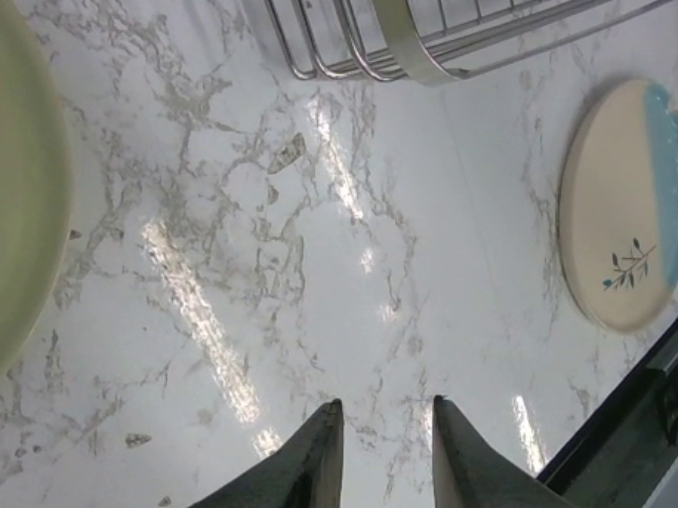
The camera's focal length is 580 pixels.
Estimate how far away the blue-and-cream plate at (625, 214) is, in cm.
47.8
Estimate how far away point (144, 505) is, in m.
0.26
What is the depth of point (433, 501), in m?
0.39
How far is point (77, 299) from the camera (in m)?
0.23
